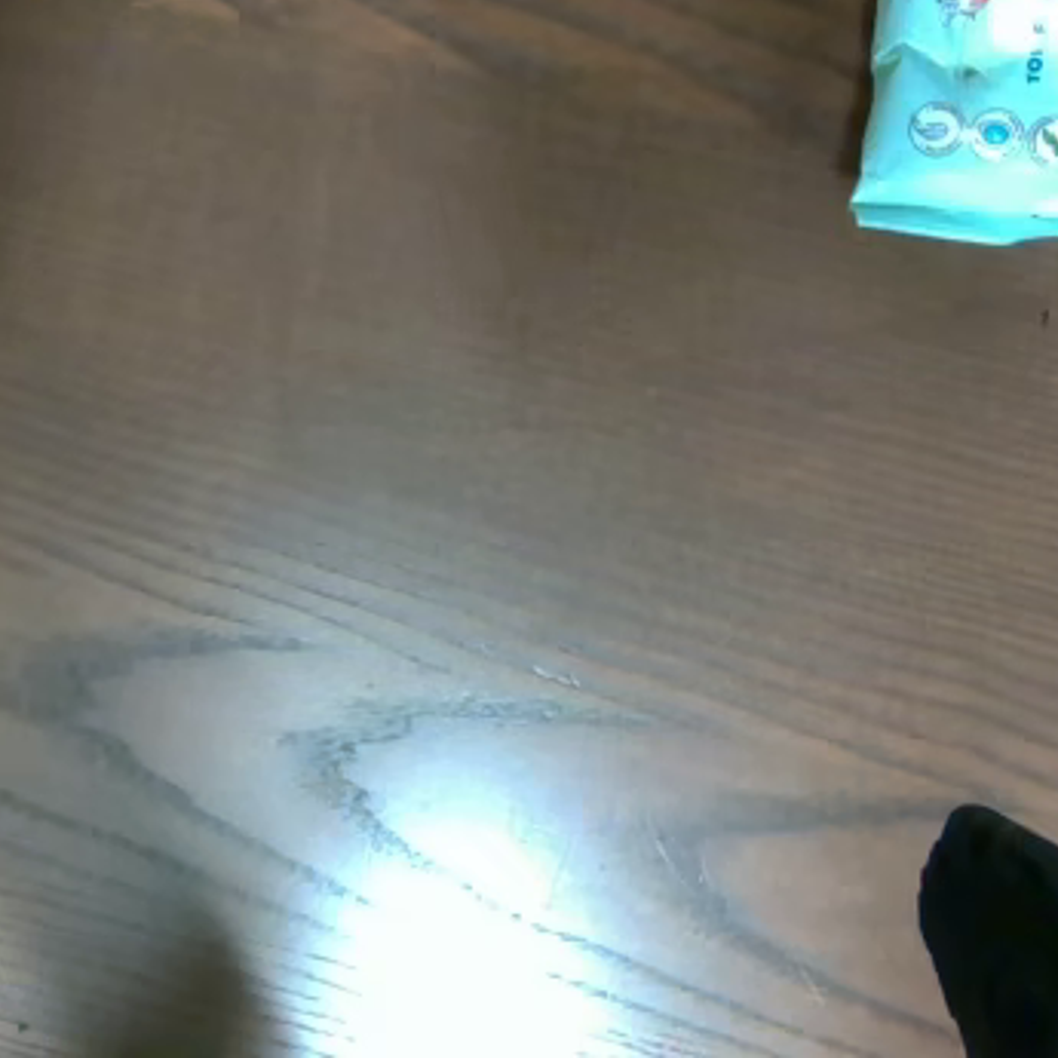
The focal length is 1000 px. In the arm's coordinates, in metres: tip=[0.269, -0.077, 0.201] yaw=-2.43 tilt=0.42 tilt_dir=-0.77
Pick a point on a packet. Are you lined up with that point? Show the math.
Packet: at (1019, 41)
Spot straight below the gripper: (463, 591)
Error right in the image ≈ 0.143 m
Error up in the image ≈ 0.151 m
Image right, in the arm's axes = (cos(yaw), sin(yaw)) = (cos(-2.43), sin(-2.43)) = (-0.757, -0.653)
Image up, in the arm's axes = (-sin(yaw), cos(yaw)) = (0.653, -0.757)
Move = error right × image right + error up × image up = 0.143 × (-0.757, -0.653) + 0.151 × (0.653, -0.757) = (-0.010, -0.208) m
Goal = tip + move = (0.269, -0.077) + (-0.010, -0.208) = (0.259, -0.285) m
Distance to move = √((-0.010)² + (-0.208)²) = 0.208 m
Lined up (within 0.02 m)? 0.208 ≥ 0.02, so no
